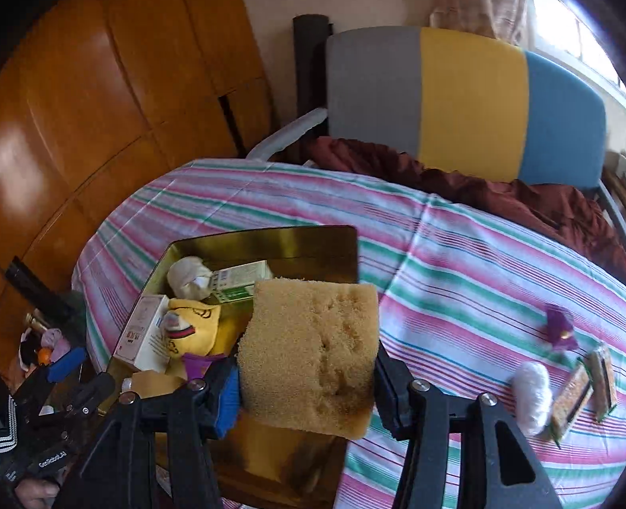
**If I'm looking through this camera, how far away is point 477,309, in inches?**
8.9

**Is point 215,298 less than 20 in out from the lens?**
Yes.

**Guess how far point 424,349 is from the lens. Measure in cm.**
21.2

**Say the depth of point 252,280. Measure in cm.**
27.3

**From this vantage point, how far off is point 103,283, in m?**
0.388

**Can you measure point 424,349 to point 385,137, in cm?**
82.3

